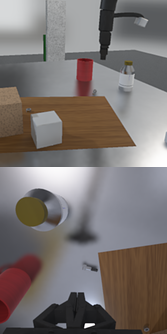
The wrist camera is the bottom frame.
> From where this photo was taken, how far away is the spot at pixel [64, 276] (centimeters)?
The depth of the spot at pixel [64, 276] is 28.0 cm.
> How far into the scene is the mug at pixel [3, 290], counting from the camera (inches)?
The z-distance from the camera to the mug at pixel [3, 290] is 8.3 in.
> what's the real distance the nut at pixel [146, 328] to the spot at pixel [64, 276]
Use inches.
The distance of the nut at pixel [146, 328] from the spot at pixel [64, 276] is about 10.8 in.
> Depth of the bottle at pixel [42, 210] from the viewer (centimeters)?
Along the camera's viewing axis, the bottle at pixel [42, 210] is 12.4 cm out.
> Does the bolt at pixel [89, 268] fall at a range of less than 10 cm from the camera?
no
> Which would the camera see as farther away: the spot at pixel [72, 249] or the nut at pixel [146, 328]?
Of the pair the spot at pixel [72, 249] and the nut at pixel [146, 328], the one farther out is the nut at pixel [146, 328].
